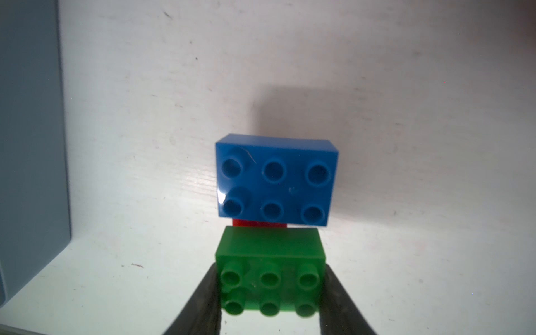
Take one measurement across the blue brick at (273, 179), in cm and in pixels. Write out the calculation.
Physical span: about 4.5 cm
Opposite edges: (217, 176), (333, 183)
Span in the image = sqrt((333 - 217)^2 + (183 - 176)^2) = 116 px
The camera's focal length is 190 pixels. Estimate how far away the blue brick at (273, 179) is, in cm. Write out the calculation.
Depth = focal length * physical span / span in the image = 190 * 4.5 / 116 = 7.4 cm
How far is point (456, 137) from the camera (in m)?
0.10
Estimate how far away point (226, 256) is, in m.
0.07
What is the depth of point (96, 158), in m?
0.12
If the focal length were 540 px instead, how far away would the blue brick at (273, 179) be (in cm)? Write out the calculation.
Depth = focal length * physical span / span in the image = 540 * 4.5 / 116 = 20.9 cm
